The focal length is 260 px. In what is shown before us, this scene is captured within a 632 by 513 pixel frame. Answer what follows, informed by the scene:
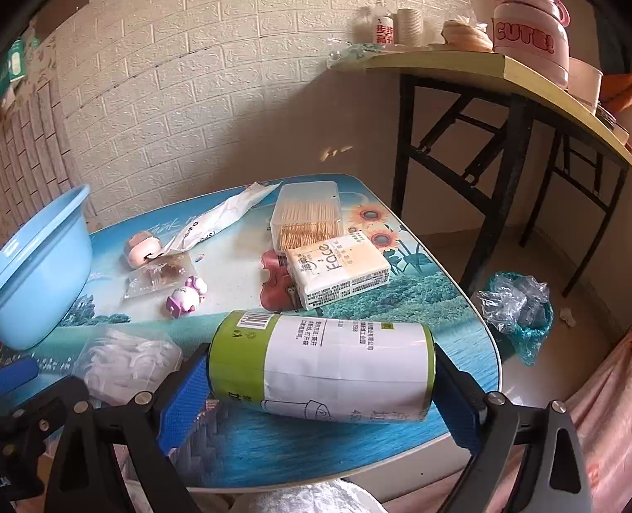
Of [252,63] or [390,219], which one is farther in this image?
[252,63]

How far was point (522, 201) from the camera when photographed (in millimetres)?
970

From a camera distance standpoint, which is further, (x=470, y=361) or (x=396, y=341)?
(x=470, y=361)

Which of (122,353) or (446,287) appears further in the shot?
(446,287)

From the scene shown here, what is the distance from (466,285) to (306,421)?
476 millimetres

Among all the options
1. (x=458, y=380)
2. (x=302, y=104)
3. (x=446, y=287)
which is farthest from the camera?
(x=302, y=104)

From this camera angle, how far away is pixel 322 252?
0.596 feet

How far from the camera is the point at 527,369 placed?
0.571 metres

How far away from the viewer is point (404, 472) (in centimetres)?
43.1

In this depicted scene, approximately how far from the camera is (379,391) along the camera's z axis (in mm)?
84

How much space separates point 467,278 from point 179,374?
0.522 metres

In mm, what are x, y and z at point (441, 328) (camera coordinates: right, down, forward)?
(82, 46, 148)

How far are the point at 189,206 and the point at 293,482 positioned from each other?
34.1cm

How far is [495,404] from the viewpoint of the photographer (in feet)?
0.188

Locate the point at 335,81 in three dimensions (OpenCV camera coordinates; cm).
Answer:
(5.3, -49.7, 59.8)

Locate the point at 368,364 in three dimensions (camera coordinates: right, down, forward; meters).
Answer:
(0.020, 0.040, 0.089)

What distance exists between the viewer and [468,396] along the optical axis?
6.4 cm

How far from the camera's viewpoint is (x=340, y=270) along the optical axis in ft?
0.544

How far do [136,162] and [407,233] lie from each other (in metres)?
0.803

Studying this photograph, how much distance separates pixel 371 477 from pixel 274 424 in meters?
0.580

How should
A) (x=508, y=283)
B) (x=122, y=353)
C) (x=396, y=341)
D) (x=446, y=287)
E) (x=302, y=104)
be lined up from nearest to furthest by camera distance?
1. (x=396, y=341)
2. (x=122, y=353)
3. (x=446, y=287)
4. (x=508, y=283)
5. (x=302, y=104)

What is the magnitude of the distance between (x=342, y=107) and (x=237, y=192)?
50.2cm

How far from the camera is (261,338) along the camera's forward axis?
98 millimetres
